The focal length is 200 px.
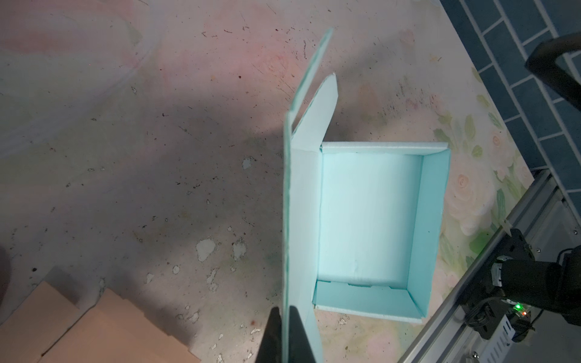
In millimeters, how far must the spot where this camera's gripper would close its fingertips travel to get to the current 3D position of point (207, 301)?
146

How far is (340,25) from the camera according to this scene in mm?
331

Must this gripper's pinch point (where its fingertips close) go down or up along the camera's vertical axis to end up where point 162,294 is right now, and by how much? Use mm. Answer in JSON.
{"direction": "down", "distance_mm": 36}

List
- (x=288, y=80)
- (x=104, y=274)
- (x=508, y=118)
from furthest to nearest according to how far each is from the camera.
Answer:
(x=508, y=118) → (x=288, y=80) → (x=104, y=274)

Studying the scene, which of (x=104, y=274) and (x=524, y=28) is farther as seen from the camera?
(x=524, y=28)

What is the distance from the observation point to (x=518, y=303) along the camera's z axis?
317mm

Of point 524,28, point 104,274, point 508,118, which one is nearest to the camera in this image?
point 104,274

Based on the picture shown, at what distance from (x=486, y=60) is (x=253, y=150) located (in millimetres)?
595

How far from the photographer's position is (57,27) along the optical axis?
20.6 centimetres

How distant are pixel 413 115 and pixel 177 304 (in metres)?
0.430

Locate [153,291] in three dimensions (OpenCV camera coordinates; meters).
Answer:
(-0.124, 0.083, 0.196)

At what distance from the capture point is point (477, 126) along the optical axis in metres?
0.407

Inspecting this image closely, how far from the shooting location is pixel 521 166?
43.5 centimetres

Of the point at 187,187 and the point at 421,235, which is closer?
the point at 421,235

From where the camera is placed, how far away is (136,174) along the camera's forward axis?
0.207m

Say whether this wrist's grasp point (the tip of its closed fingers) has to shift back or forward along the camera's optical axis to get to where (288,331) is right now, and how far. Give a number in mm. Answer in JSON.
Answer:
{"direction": "back", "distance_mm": 19}

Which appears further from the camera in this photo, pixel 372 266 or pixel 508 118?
pixel 508 118

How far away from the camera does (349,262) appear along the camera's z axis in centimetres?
22.2

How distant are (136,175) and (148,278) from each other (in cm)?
9.6

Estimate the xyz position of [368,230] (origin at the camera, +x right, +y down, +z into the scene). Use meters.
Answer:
(0.090, 0.032, 0.214)

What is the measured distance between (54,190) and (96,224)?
4.5 cm

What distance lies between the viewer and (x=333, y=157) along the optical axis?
0.704ft

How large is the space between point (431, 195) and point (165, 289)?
0.266 m

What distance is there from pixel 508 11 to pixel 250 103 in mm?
570

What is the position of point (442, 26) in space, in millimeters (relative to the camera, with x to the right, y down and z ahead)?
(331, -331, 422)

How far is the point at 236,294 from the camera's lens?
0.716 ft

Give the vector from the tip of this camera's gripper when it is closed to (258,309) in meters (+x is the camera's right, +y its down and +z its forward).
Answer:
(-0.025, 0.062, 0.129)
